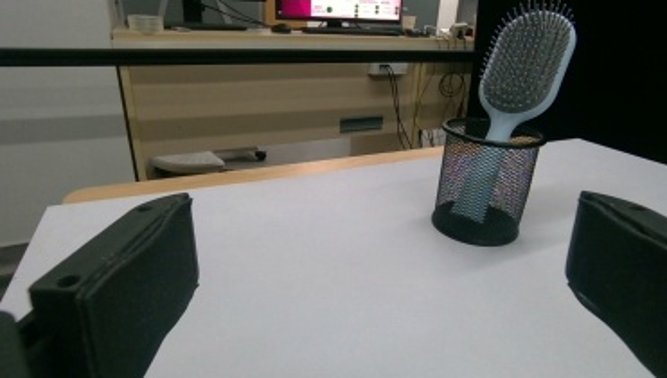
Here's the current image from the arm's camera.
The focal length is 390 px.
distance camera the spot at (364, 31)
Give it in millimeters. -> It's roughly 1782mm from the lens.
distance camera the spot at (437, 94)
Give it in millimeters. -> It's roughly 1756mm from the lens.
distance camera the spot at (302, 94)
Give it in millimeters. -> It's roughly 1531mm from the lens.
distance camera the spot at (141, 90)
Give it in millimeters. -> It's roughly 1290mm from the lens.
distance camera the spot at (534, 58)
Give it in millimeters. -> It's roughly 354mm from the lens.
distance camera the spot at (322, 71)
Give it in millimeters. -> It's roughly 1521mm from the lens.
